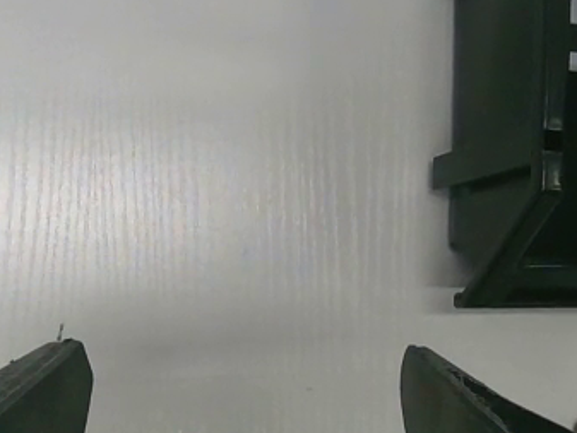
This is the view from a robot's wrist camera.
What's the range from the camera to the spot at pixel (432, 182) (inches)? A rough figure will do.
12 inches
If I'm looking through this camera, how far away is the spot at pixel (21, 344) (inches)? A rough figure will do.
10 inches
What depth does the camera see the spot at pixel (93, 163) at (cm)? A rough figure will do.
26 centimetres
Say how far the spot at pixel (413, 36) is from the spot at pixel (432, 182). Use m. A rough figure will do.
0.06 metres
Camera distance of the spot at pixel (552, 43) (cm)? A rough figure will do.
22 centimetres
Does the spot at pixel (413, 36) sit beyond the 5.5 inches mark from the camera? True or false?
true
